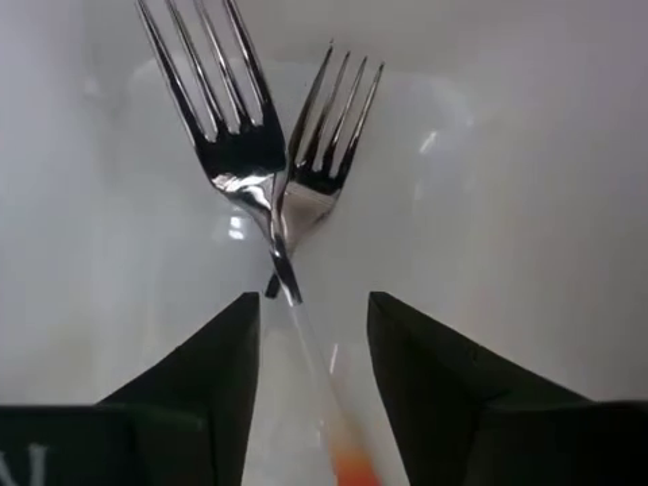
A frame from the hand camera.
Looking through the camera, the surface at (612, 72) is about sixteen centimetres away.
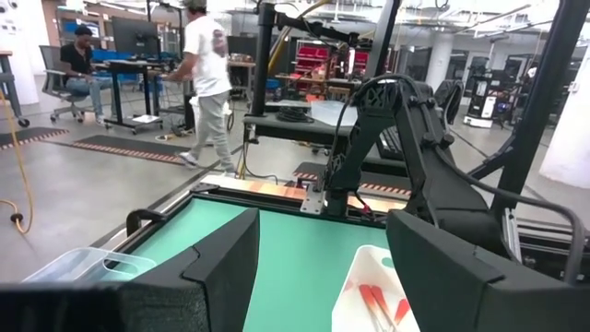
Looking through the camera, the surface at (423, 49) is about four hundred eighty-eight centimetres away.
